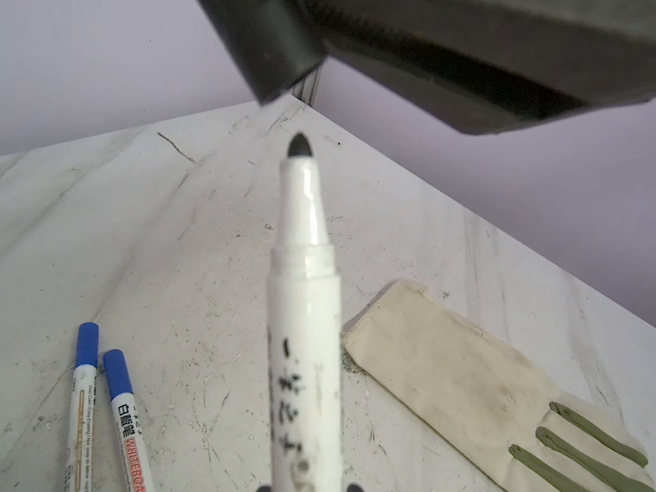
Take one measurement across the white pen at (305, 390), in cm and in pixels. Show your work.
Physical size ≈ 1.1 cm
Edges: (270, 390), (340, 390)
Apparent size = 340 − 270 = 70 px
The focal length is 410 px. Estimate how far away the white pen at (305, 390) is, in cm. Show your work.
Depth = focal length × physical size / apparent size = 410 × 1.1 / 70 = 6.4 cm
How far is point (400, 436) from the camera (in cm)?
30.5
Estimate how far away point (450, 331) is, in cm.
38.2
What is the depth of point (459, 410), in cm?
32.6
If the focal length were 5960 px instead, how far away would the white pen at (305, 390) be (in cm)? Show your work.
Depth = focal length × physical size / apparent size = 5960 × 1.1 / 70 = 93.7 cm
